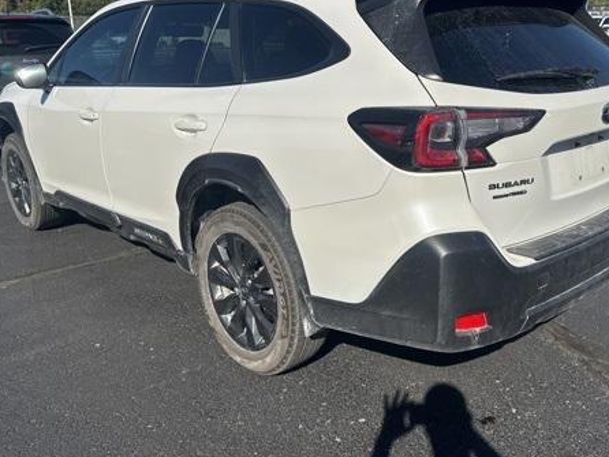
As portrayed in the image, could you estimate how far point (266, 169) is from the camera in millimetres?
2940

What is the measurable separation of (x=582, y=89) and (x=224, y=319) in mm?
1998

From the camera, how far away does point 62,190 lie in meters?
4.94

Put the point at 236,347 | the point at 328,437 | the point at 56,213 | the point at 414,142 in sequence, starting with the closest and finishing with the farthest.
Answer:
the point at 414,142
the point at 328,437
the point at 236,347
the point at 56,213

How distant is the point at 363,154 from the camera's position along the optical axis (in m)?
2.54

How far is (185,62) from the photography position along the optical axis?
11.8ft

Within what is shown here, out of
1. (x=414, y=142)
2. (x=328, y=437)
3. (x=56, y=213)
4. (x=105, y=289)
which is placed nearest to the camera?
(x=414, y=142)

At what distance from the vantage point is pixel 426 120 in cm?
241

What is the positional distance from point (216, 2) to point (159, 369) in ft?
6.06

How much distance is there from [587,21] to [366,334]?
6.72ft

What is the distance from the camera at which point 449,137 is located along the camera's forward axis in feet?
7.95

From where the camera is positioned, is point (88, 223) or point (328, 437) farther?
point (88, 223)

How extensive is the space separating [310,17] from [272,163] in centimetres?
64

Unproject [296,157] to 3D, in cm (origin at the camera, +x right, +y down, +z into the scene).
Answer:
(-3, -28, 279)

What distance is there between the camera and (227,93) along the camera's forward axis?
10.5 ft

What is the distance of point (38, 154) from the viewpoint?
5106 mm

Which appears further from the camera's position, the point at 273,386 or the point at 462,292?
the point at 273,386

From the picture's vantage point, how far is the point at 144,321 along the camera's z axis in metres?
4.07

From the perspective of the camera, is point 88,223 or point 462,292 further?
point 88,223

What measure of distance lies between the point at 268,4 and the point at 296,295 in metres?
1.32

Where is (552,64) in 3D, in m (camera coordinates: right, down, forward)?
(1.05, -0.70, 2.90)

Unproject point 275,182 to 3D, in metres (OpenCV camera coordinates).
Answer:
(-0.12, -0.19, 2.91)

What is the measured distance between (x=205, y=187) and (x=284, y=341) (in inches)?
32.0
